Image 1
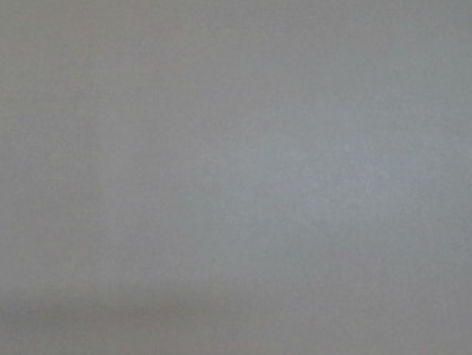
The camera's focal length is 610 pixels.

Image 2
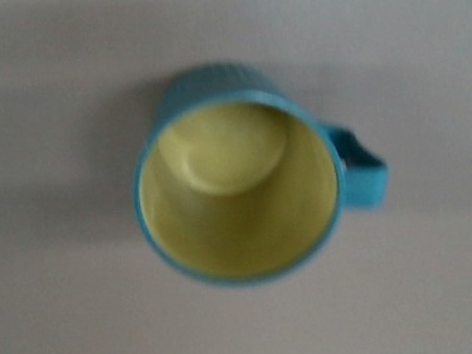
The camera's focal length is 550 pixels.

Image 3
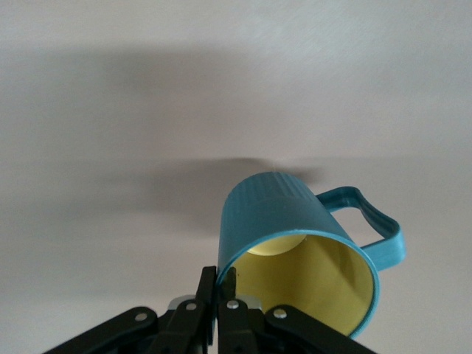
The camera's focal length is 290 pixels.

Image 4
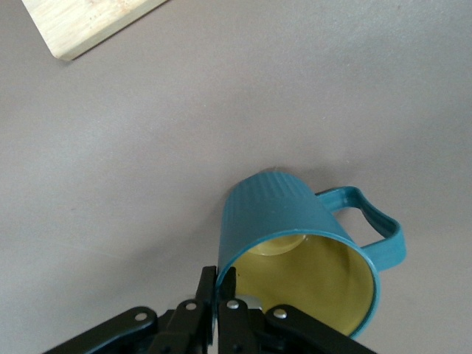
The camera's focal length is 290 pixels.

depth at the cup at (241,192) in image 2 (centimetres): 31.2
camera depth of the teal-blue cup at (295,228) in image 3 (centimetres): 13.6
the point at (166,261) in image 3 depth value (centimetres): 29.9
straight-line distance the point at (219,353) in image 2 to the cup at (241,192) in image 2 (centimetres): 11.5
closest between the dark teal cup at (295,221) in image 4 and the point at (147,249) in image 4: dark teal cup at (295,221) in image 4
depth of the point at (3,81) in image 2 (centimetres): 28.1
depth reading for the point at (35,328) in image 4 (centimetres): 29.8
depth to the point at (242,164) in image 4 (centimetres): 22.8
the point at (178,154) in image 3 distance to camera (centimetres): 25.3
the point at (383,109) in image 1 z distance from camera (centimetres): 61.4
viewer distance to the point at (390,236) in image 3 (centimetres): 15.8
